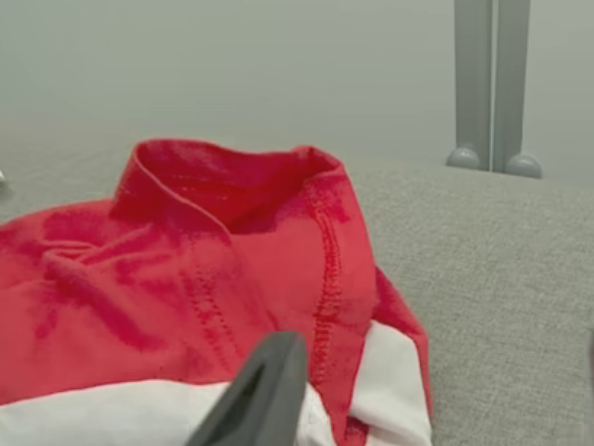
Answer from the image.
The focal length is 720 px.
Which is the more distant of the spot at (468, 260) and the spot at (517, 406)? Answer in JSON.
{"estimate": "spot at (468, 260)"}
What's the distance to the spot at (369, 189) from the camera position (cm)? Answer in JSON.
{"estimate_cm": 41.6}
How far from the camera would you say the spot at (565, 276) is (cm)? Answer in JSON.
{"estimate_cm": 31.2}
